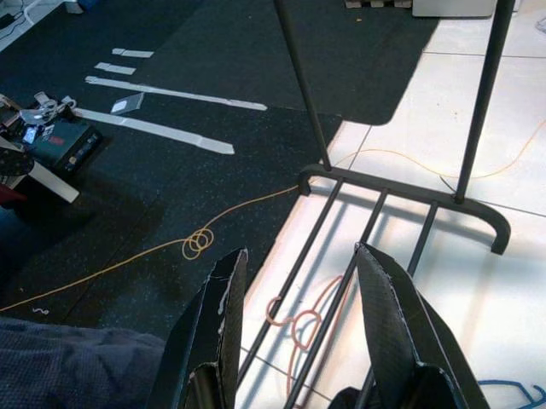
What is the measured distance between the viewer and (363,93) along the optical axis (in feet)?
3.47

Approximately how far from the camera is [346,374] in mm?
668

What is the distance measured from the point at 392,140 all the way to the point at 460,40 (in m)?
0.45

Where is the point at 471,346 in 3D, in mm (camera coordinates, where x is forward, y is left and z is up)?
(627, -351, -258)

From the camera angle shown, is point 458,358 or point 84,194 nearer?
point 458,358

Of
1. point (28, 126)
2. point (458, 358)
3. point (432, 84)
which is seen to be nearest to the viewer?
point (458, 358)

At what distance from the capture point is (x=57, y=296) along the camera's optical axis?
0.95 metres

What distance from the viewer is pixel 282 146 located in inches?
40.48

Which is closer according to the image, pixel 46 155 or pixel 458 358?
pixel 458 358

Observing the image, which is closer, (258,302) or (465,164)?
(465,164)

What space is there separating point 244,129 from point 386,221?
54.2cm

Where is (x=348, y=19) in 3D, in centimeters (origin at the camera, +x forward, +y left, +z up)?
(129.2, -26.6, 69.4)

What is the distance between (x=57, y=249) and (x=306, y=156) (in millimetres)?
800

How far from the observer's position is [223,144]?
3.616ft

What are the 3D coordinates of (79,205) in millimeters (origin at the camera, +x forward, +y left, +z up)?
(1126, 646, -5)

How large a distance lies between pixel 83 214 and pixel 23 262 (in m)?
0.22

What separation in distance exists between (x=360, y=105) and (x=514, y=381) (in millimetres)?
761

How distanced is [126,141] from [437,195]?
1.05 meters

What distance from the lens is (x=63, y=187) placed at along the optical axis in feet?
3.61

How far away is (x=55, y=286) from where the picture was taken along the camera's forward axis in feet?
3.17

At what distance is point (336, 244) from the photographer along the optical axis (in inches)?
32.49

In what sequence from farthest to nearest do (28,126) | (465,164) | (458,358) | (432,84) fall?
(28,126) → (432,84) → (465,164) → (458,358)

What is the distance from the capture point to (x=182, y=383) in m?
0.07
